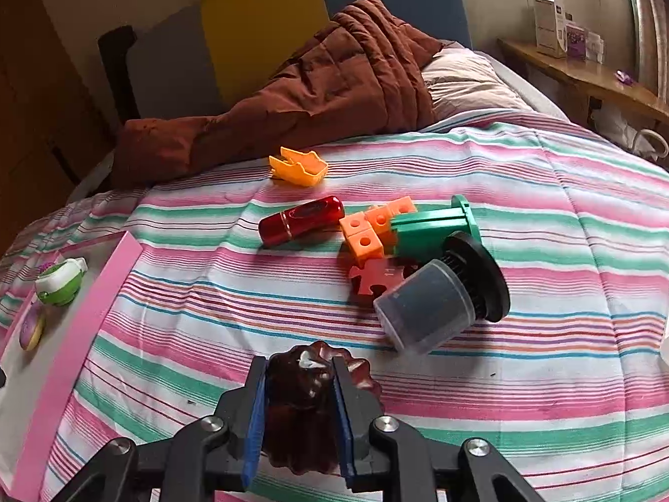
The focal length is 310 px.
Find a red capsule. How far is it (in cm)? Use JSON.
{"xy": [283, 226], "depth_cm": 24.4}
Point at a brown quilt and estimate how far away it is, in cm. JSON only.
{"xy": [355, 80], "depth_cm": 32.2}
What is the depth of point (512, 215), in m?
0.211
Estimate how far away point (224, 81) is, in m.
0.774
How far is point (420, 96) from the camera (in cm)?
32.9
